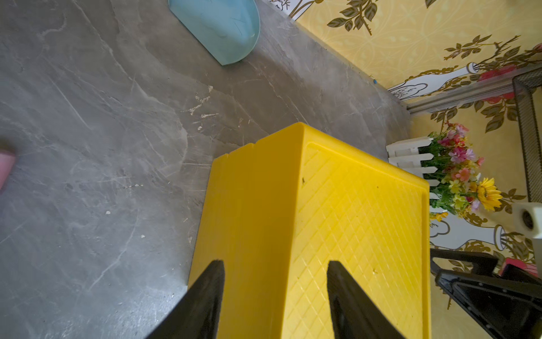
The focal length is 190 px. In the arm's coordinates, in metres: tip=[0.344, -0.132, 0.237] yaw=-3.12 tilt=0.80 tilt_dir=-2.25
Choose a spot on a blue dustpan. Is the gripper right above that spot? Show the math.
Blue dustpan: pixel (223, 23)
Spot straight below the gripper: (189, 216)
Gap right in the picture ≈ 0.042 m
Gap up in the picture ≈ 0.309 m
Picture right, in the arm's axes = (cos(yaw), sin(yaw)) = (cos(-3.12), sin(-3.12)) = (-1.000, -0.022)
Picture up, in the arm's axes = (-sin(yaw), cos(yaw)) = (0.022, -1.000)
Move = gap right × picture right + gap up × picture up = 0.042 × (-1.000, -0.022) + 0.309 × (0.022, -1.000) = (-0.035, -0.310) m
New position = tip + move = (0.344, -0.132) + (-0.035, -0.310) = (0.309, -0.442) m
Length of the move = √((-0.035)² + (-0.310)²) = 0.312 m
Lined up (within 0.02 m)? 0.312 ≥ 0.02, so no
